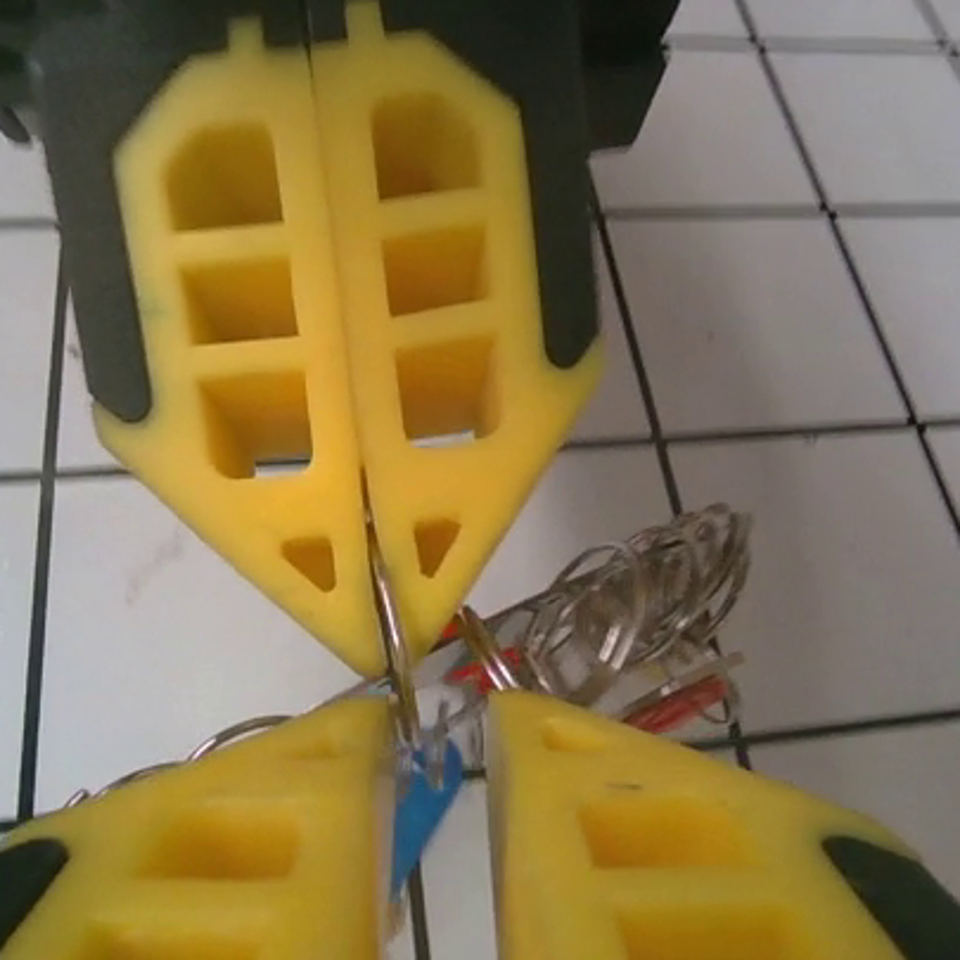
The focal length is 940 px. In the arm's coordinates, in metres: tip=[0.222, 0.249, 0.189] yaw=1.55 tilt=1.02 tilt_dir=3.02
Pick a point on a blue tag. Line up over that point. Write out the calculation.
Blue tag: pixel (420, 826)
Where the gripper would land: (330, 886)
Gap right in the picture ≈ 0.024 m
Gap up in the picture ≈ 0.015 m
Picture right, in the arm's axes = (cos(yaw), sin(yaw)) = (cos(1.55), sin(1.55)) = (0.021, 1.000)
Picture up, in the arm's axes = (-sin(yaw), cos(yaw)) = (-1.000, 0.021)
Move = gap right × picture right + gap up × picture up = 0.024 × (0.021, 1.000) + 0.015 × (-1.000, 0.021) = (-0.014, 0.024) m
New position = tip + move = (0.222, 0.249) + (-0.014, 0.024) = (0.208, 0.273) m
Length of the move = √((-0.014)² + 0.024²) = 0.028 m
Already lined up (within 0.02 m)? 0.028 ≥ 0.02, so no
